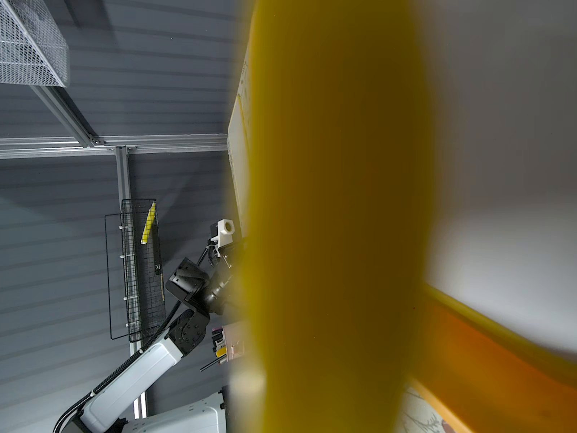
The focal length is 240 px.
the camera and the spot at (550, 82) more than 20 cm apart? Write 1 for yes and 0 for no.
0
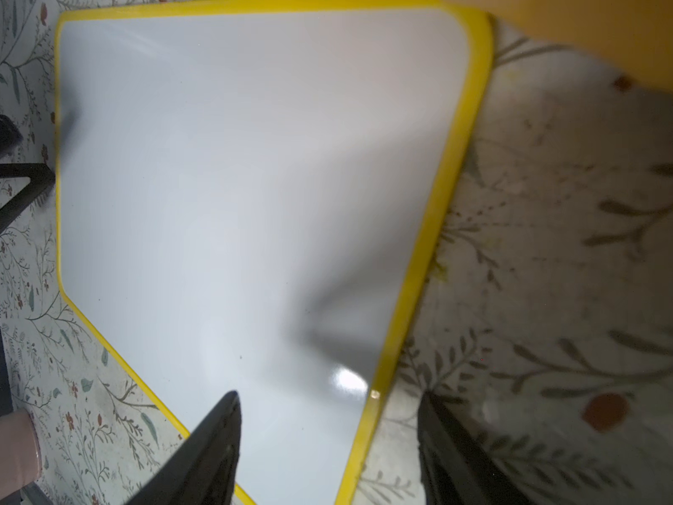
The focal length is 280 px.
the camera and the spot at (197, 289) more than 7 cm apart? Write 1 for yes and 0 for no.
1
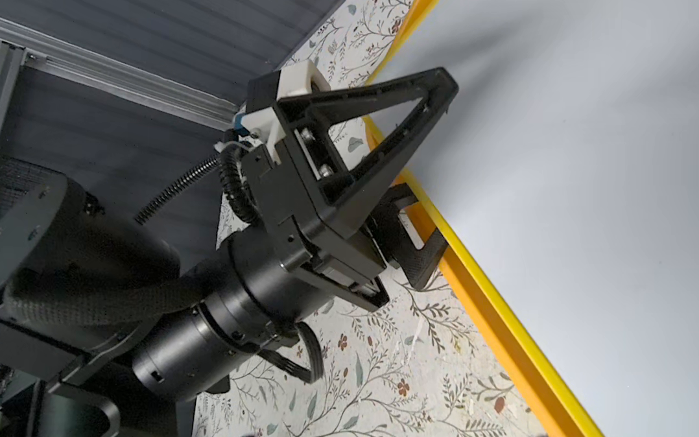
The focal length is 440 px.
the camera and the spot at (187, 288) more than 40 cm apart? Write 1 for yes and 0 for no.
0
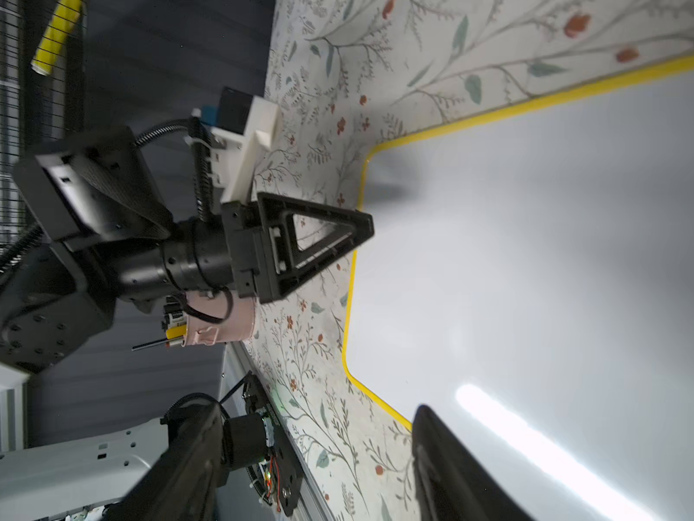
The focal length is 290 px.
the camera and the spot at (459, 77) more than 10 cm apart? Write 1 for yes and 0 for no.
1
